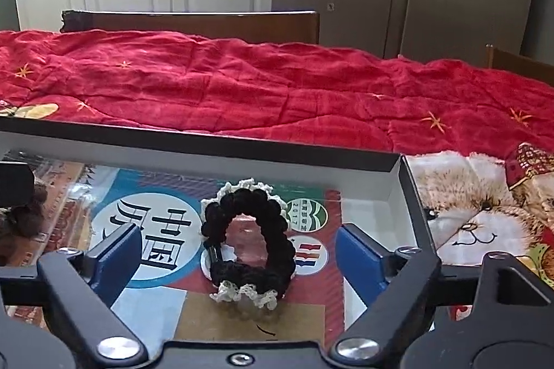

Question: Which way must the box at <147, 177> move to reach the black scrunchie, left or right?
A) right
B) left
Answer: A

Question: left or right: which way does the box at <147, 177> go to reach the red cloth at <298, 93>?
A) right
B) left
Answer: A

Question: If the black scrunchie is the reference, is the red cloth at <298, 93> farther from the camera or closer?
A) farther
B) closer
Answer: A

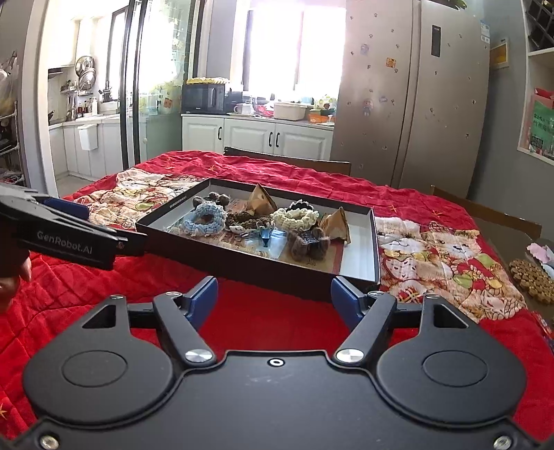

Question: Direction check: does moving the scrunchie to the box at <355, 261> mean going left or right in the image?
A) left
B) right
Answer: B

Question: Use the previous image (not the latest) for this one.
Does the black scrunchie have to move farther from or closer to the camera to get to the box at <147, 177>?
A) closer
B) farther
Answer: B

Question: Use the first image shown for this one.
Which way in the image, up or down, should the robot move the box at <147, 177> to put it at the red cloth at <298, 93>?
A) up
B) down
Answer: A

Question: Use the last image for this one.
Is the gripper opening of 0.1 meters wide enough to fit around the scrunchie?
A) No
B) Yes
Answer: B

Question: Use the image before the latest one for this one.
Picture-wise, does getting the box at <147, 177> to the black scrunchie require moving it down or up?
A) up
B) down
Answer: B

